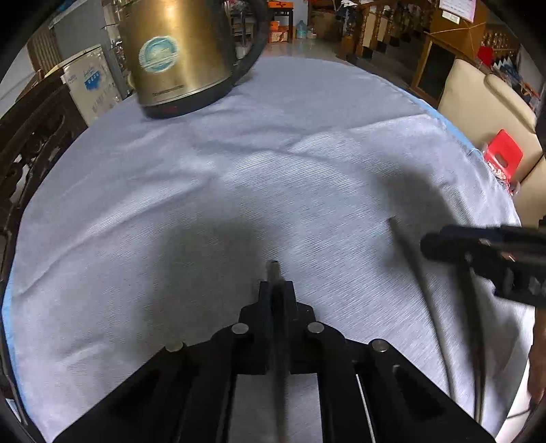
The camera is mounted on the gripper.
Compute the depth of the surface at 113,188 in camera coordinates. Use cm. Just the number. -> 18.4
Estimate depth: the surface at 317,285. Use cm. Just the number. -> 13.8
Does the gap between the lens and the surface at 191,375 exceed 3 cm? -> Yes.
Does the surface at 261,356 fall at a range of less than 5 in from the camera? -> Yes.
